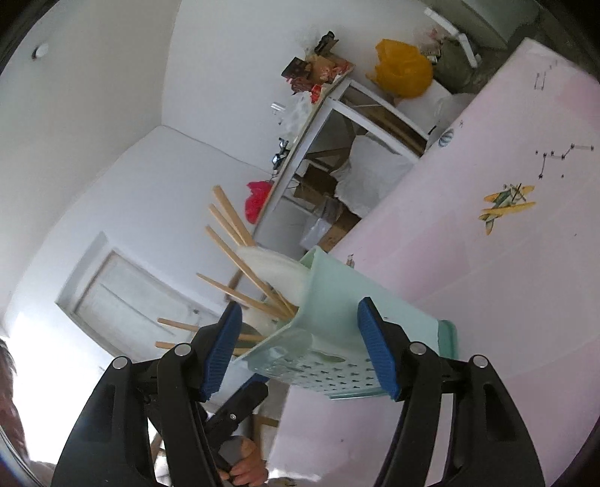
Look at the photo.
Q1. how far away is the spot at (210, 137) from the camera in this shot
A rough figure will do. Use a full sentence.
A1. In this image, the depth of the spot at (210, 137) is roughly 8 ft.

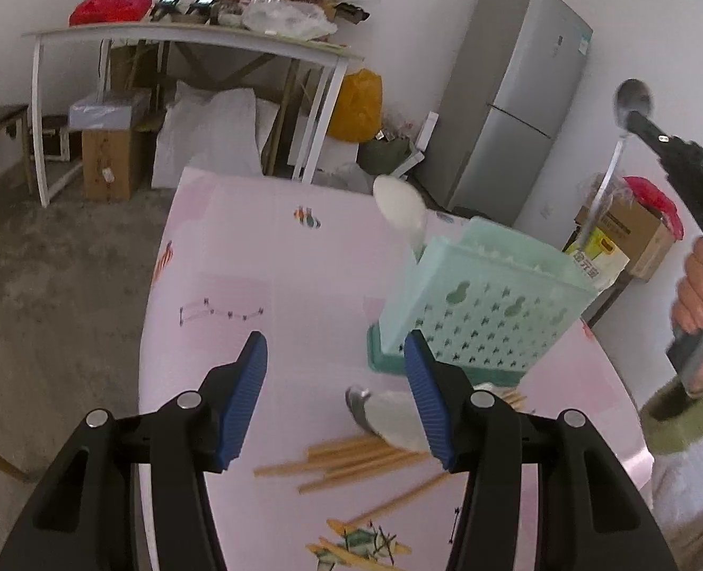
Q2. how far away is the spot at (391, 132) from the camera in this shot
A rough figure will do. Use a full sentence.
A2. In this image, the depth of the spot at (391, 132) is roughly 6 ft.

